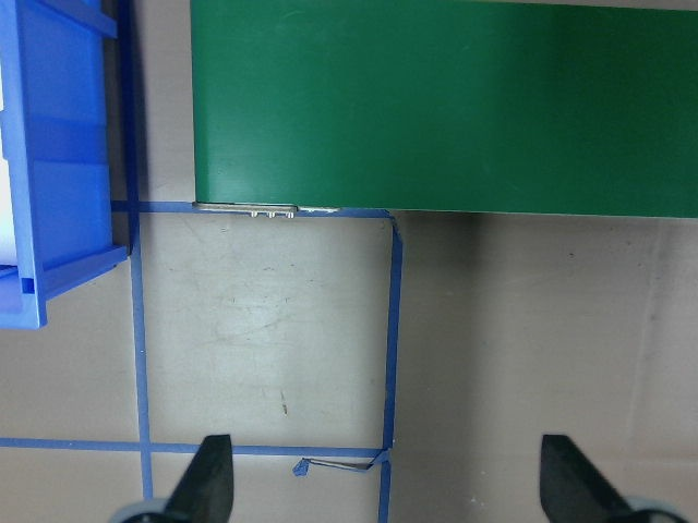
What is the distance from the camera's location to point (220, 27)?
1.188ft

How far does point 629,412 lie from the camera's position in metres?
0.497

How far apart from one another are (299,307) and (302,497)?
199 millimetres

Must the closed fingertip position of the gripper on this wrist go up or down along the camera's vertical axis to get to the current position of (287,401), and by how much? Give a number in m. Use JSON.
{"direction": "down", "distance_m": 0.077}

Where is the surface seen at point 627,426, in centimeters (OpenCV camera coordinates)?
(27.3, 16.2, 50.0)

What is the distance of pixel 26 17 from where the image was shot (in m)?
0.315

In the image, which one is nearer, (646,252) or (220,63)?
(220,63)

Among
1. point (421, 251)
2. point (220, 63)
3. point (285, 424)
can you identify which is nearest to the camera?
point (220, 63)

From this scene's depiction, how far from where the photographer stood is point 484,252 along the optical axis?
46.5 cm

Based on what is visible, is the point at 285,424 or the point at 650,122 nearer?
the point at 650,122

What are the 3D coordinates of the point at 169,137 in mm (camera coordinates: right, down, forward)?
(-160, -111, 444)

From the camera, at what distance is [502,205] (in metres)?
0.387

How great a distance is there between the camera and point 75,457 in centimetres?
50.3

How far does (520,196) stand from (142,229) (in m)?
0.328

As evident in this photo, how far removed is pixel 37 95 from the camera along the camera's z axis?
334 millimetres

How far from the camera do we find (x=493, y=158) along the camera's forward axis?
0.382 m

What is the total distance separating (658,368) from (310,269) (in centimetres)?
34.9

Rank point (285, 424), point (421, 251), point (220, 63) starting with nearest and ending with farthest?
point (220, 63) → point (421, 251) → point (285, 424)

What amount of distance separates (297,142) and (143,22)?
0.181 meters

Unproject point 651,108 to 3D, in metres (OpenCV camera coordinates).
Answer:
(0.223, -0.116, 0.375)

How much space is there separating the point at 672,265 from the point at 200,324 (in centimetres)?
44.4

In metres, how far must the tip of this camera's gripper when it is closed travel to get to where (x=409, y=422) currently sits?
0.354

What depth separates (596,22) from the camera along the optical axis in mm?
364

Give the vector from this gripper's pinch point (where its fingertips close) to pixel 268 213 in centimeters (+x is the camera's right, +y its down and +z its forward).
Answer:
(-7.7, -9.7, 23.2)

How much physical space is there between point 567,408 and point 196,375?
1.188ft

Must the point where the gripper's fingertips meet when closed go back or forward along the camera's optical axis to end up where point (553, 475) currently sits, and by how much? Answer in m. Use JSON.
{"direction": "back", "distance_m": 0.024}
